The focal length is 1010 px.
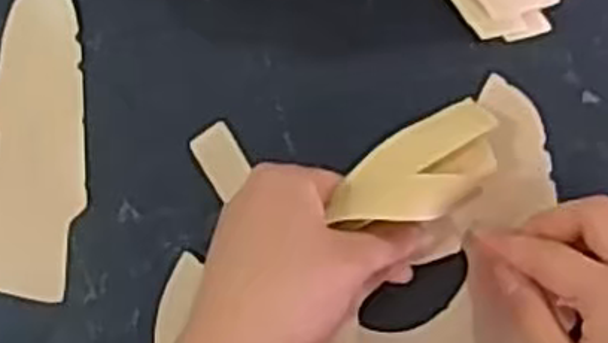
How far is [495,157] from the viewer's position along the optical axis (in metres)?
0.459

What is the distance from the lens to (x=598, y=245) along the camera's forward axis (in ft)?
1.384

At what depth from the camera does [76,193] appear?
0.473 m

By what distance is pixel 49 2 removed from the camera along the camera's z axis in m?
0.478

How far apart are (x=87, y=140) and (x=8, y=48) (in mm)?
59

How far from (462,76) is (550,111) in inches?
1.66

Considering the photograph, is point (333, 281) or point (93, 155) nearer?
point (333, 281)

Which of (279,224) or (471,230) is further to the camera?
(471,230)

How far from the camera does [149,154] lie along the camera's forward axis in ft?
1.542

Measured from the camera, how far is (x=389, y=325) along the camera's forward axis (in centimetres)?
45.3

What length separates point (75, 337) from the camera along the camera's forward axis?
1.541 feet

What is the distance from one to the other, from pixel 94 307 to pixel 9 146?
0.087 meters

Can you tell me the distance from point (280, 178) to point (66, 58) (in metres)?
0.133

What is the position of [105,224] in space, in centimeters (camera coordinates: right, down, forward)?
(-9.4, 2.5, 47.2)

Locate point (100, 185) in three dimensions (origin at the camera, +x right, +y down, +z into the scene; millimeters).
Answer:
(-96, 7, 474)

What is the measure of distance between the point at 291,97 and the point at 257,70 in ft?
0.066

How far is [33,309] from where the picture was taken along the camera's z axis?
0.472m

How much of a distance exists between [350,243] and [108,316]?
132 millimetres

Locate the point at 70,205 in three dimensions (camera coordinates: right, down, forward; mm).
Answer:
(-110, 16, 472)

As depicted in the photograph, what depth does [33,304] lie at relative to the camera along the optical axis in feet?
1.547

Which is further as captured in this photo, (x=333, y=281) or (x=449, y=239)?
(x=449, y=239)
